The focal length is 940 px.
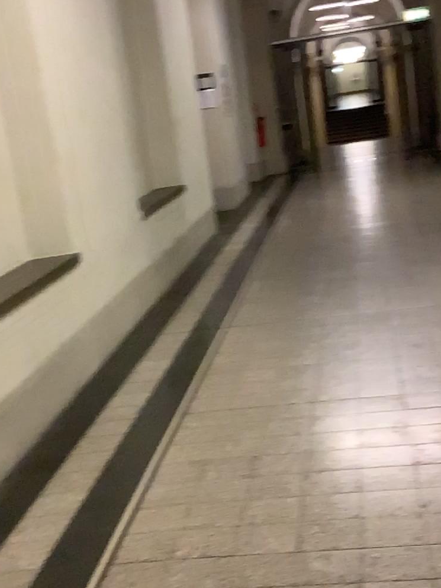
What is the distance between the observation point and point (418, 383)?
4363mm

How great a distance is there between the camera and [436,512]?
3.10 meters

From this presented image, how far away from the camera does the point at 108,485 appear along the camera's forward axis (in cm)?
370

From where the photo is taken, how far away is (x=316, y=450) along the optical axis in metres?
3.77

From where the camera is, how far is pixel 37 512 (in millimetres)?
3543

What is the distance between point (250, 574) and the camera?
287 cm
